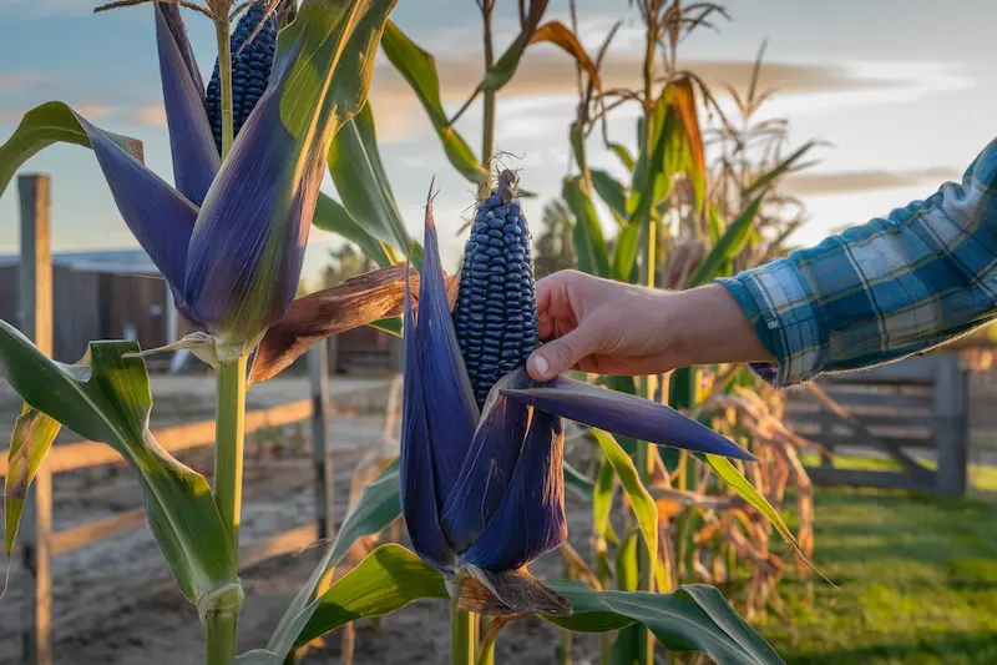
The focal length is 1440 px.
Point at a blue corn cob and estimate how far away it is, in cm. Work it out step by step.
Location: (496, 290)
Edges: (481, 404), (506, 170)
Span in the image = √((506 − 481)² + (404 − 170)²) = 235 px
Physical span ≈ 14.9 cm
Depth = focal length × physical span ÷ span in the image = 1440 × 14.9 ÷ 235 = 91.3 cm
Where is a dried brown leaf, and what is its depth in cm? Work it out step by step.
Location: (334, 316)
Edges: (249, 376), (456, 276)
Span in the image = √((456 − 249)² + (376 − 276)²) = 230 px
Physical span ≈ 16.3 cm
Depth = focal length × physical span ÷ span in the image = 1440 × 16.3 ÷ 230 = 102.1 cm
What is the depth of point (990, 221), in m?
1.173
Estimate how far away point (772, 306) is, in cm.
117.3
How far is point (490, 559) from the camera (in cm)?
89.6
